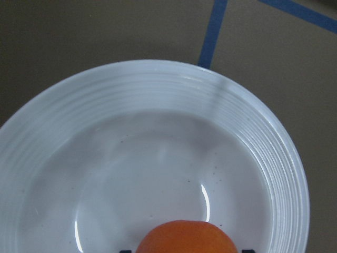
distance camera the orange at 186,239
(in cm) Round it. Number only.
14

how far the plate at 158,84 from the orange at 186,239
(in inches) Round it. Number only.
4

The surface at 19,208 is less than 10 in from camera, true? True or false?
true

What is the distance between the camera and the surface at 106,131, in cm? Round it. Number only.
15

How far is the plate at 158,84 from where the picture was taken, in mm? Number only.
145

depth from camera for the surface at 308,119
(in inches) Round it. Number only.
8

